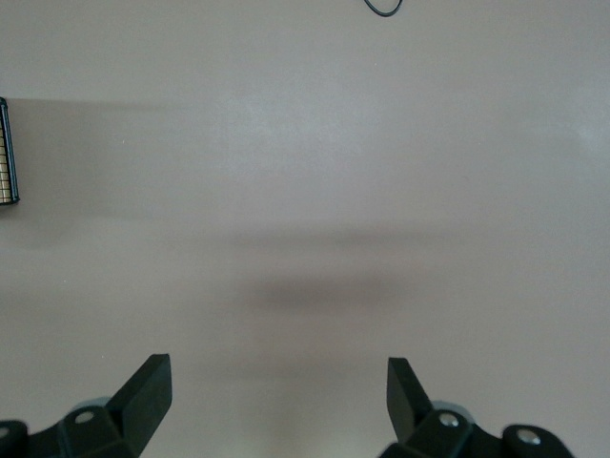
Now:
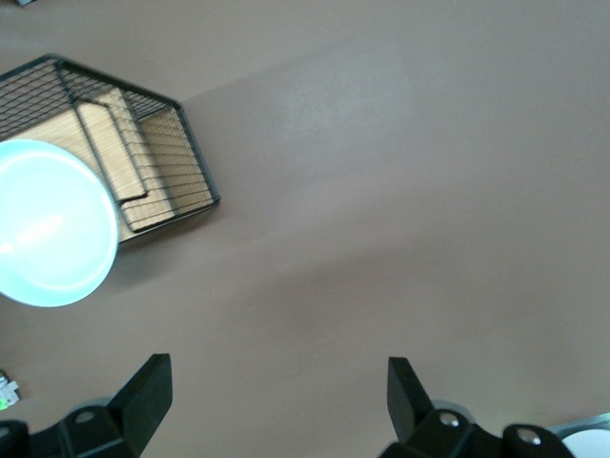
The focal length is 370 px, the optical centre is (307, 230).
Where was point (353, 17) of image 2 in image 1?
[188, 91]
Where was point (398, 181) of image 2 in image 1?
[186, 245]
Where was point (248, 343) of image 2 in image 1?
[3, 344]
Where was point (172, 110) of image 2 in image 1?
out of view
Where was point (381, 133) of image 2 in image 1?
[183, 198]
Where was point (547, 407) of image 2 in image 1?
out of view
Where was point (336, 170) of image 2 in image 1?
[135, 215]
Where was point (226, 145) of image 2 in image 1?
[40, 156]
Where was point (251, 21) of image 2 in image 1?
[97, 57]
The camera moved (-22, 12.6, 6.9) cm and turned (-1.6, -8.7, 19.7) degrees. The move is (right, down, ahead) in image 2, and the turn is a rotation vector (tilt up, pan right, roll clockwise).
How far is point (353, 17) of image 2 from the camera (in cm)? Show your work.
Match in image 1: (188, 91)
Lens distortion: small
Corrected for the turn = (188, 91) rotated by (1.6, 8.7, -19.7) degrees = (206, 123)
Parallax in x = 206 - 353 = -147 px
Pixels from centre = 206 - 307 = -101 px
Depth = (focal length × move right - pixels from centre × move ahead) / parallax = (370 × (-22) - (-101) × 6.9) / (-147) = (-8140 - (-696.9)) / (-147) = -7443.1 / (-147) = 50.6 cm
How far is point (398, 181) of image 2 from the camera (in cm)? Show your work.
Match in image 1: (186, 245)
Lens distortion: small
Corrected for the turn = (186, 245) rotated by (1.6, 8.7, -19.7) degrees = (255, 264)
Parallax in x = 255 - 398 = -143 px
Pixels from centre = 255 - 307 = -52 px
Depth = (focal length × move right - pixels from centre × move ahead) / parallax = (370 × (-22) - (-52) × 6.9) / (-143) = (-8140 - (-358.8)) / (-143) = -7781.2 / (-143) = 54.4 cm
